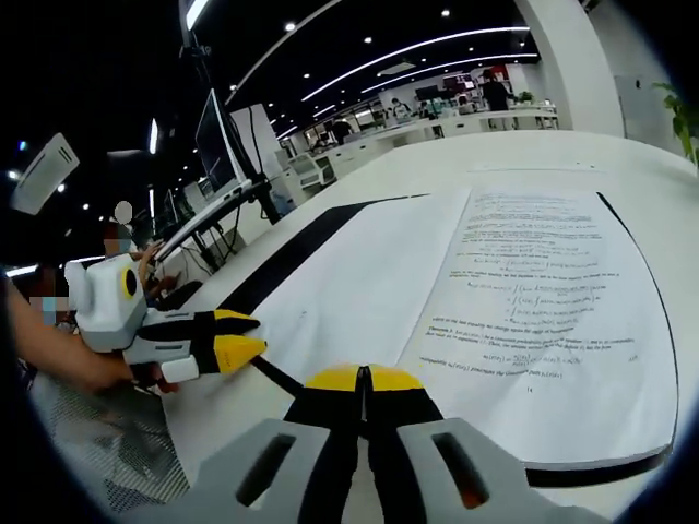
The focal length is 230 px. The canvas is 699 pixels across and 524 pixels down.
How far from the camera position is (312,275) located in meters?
0.26

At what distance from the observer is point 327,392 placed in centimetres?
7.9

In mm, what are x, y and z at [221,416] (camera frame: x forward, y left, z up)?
(134, 113, -122)

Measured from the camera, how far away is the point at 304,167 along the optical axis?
3041mm

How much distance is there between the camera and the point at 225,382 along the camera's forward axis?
165mm

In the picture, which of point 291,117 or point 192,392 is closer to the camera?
point 192,392

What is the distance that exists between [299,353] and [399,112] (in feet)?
20.05

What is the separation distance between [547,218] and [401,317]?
6.56 inches

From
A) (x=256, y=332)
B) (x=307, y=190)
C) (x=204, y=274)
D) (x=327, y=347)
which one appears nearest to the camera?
(x=327, y=347)

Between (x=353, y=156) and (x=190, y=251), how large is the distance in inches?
78.54

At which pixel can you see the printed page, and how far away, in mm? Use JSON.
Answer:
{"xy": [546, 306], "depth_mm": 100}

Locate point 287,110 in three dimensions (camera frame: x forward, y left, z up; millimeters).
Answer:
(4658, 1807, 3981)

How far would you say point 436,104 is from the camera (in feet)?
13.75

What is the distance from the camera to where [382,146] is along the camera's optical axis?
2391 millimetres

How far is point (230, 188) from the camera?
43.7cm

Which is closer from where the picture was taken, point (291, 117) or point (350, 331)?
point (350, 331)

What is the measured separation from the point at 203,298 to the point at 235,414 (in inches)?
11.95

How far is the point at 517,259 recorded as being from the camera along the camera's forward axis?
0.461 ft
